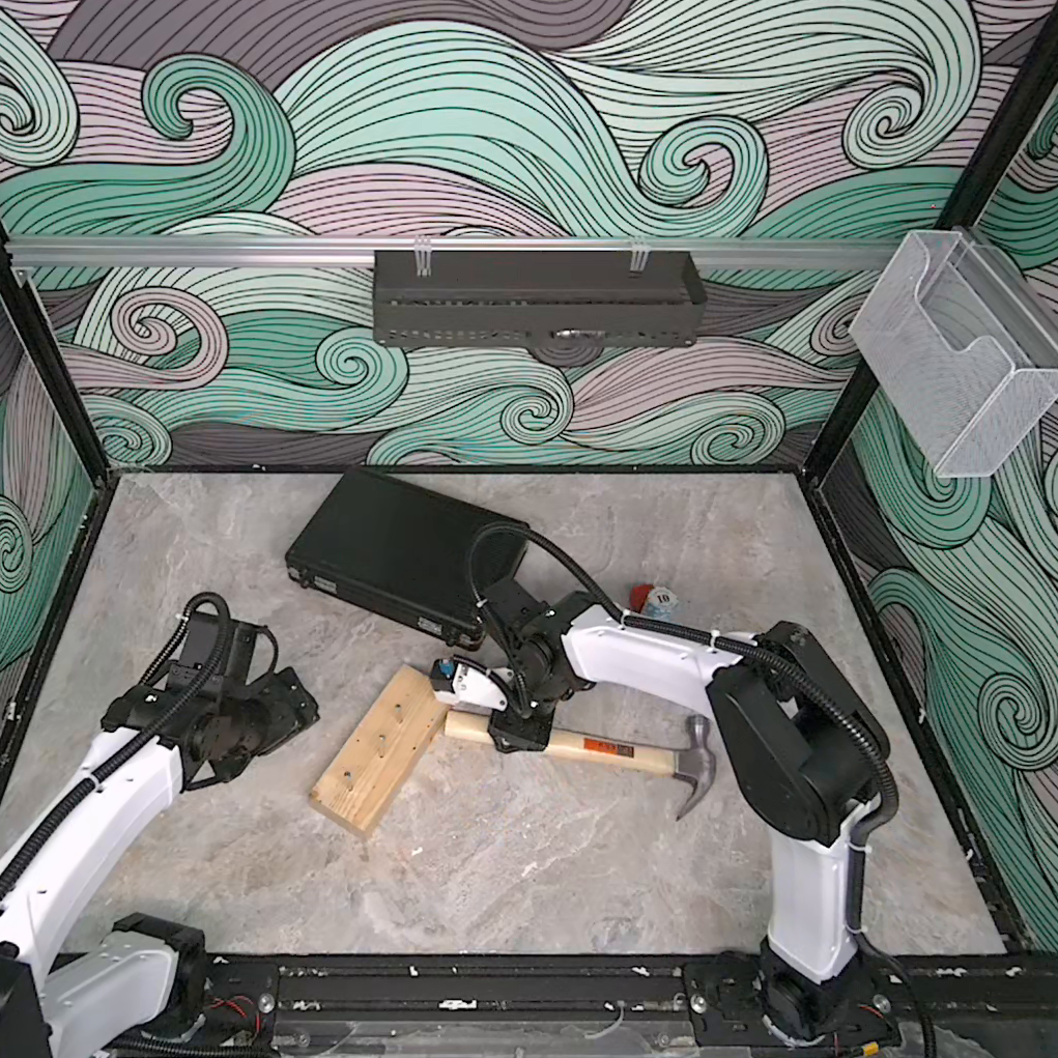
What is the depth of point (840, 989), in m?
0.628
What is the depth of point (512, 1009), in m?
0.758
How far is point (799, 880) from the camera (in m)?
0.585
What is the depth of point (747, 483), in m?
1.216
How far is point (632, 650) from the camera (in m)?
0.623
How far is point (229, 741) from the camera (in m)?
0.683
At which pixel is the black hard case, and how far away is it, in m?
(388, 544), 1.296 m
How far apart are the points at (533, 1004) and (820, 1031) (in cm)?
26.0
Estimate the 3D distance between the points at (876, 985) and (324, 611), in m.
0.748
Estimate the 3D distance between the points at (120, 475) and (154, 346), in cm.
25.6
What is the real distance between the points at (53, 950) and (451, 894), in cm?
47.0
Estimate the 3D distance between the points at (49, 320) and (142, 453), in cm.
26.5
